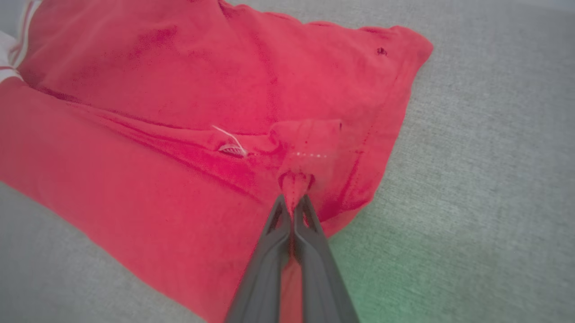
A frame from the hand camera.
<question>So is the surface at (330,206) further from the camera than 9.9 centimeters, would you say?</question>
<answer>yes</answer>
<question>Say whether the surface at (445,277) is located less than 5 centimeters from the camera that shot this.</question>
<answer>no</answer>
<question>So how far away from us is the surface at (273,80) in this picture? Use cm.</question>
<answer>16.7 centimeters</answer>
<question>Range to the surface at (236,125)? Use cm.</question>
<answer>16.3 centimeters</answer>
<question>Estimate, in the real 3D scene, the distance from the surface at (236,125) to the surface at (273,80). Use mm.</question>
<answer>44 millimeters</answer>
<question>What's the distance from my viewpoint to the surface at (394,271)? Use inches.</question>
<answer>4.9 inches</answer>
